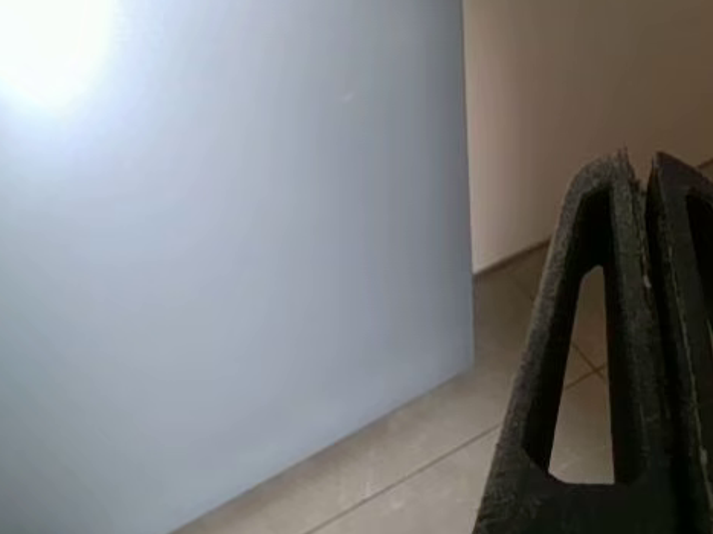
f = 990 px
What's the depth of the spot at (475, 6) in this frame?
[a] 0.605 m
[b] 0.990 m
b
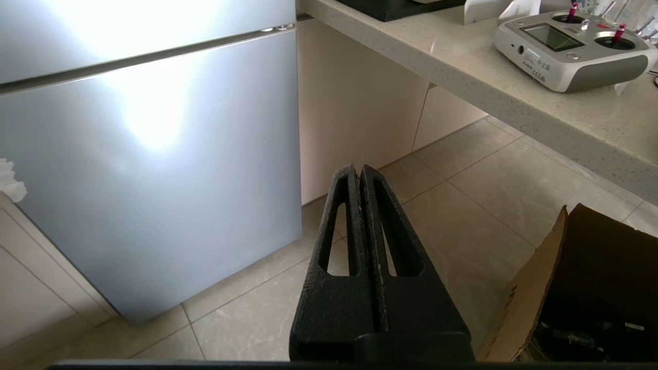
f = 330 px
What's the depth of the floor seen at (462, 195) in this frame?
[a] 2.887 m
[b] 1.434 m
b
